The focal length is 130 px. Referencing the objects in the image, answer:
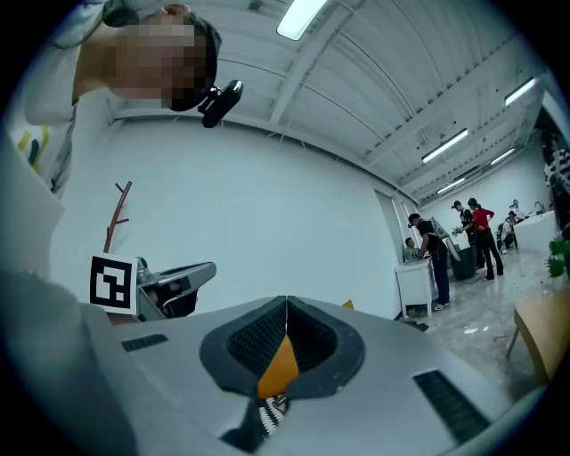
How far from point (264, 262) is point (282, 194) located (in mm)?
666

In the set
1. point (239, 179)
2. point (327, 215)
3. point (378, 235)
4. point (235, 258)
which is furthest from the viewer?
point (378, 235)

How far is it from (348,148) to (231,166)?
1.956 m

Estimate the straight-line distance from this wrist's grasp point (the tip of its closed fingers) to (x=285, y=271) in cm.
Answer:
96.4

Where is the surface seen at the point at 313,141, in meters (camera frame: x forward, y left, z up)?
(1.629, -0.378, 1.182)

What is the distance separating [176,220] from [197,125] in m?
1.182

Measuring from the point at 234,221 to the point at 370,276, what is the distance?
164.9 cm

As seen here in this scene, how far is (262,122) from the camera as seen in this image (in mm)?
1299

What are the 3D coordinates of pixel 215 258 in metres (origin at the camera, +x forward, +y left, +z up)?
(0.832, 0.476, -0.206)

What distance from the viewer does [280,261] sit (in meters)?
1.039

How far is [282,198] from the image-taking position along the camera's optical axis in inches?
49.83

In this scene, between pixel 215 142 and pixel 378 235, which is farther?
pixel 378 235

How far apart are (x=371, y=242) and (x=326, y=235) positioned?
859 millimetres

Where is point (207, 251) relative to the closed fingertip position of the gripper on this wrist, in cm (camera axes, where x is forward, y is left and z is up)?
(71.8, 52.4, -10.6)

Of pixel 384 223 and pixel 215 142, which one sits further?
pixel 384 223

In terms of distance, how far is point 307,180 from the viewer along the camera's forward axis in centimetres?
151.7

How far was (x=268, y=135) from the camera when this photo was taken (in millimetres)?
1492

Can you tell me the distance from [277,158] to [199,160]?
2.662 feet

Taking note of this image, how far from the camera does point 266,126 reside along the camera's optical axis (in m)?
1.352

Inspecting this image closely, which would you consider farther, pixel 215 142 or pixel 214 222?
pixel 215 142

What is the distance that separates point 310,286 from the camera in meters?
1.075

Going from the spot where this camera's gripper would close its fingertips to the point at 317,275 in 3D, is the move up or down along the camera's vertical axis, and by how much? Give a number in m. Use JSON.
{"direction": "down", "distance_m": 0.369}

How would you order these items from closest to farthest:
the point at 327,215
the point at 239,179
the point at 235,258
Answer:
1. the point at 235,258
2. the point at 239,179
3. the point at 327,215

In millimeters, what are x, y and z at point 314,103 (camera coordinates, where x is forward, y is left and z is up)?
(1270, -348, 1505)

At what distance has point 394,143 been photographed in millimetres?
1654

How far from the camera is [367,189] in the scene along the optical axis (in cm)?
218.0

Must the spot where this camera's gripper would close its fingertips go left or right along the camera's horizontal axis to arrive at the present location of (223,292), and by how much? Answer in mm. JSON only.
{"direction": "left", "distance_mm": 397}
